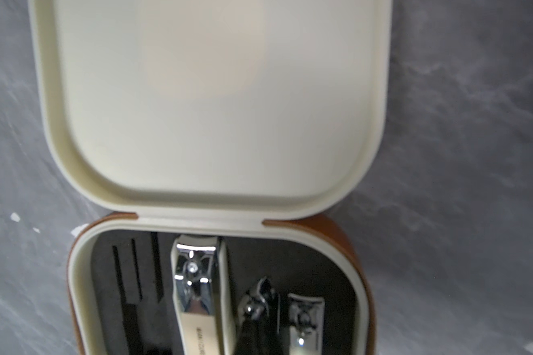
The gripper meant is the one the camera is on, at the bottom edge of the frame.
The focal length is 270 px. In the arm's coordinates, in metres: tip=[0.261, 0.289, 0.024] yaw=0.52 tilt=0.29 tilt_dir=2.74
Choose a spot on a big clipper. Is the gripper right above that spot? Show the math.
Big clipper: at (195, 320)
Going straight down, the gripper lands at: (252, 305)
Error right in the picture ~ -0.015 m
Error up in the picture ~ 0.011 m (measured parallel to the ground, though from here the point appears below the landing spot)
Picture right, in the arm's axes = (cos(yaw), sin(yaw)) = (cos(0.52), sin(0.52)) = (0.868, 0.497)
Picture up, in the arm's axes = (-sin(yaw), cos(yaw)) = (-0.497, 0.868)
Move = error right * picture right + error up * picture up = -0.015 * (0.868, 0.497) + 0.011 * (-0.497, 0.868) = (-0.018, 0.002) m
New position = tip + move = (0.261, 0.289) + (-0.018, 0.002) = (0.243, 0.291) m
Length of the move = sqrt((-0.018)**2 + 0.002**2) = 0.018 m
Lined up (within 0.02 m)? 0.018 < 0.02, so yes
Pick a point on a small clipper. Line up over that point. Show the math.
Small clipper: at (303, 345)
Going straight down, the gripper lands at: (252, 305)
Error right in the picture ~ 0.019 m
Error up in the picture ~ 0.004 m
Picture right, in the arm's axes = (cos(yaw), sin(yaw)) = (cos(0.52), sin(0.52)) = (0.868, 0.497)
Picture up, in the arm's axes = (-sin(yaw), cos(yaw)) = (-0.497, 0.868)
Move = error right * picture right + error up * picture up = 0.019 * (0.868, 0.497) + 0.004 * (-0.497, 0.868) = (0.015, 0.013) m
New position = tip + move = (0.261, 0.289) + (0.015, 0.013) = (0.276, 0.302) m
Length of the move = sqrt(0.015**2 + 0.013**2) = 0.01985 m
Lined up before moving (within 0.02 m)? 0.01985 < 0.02, so yes
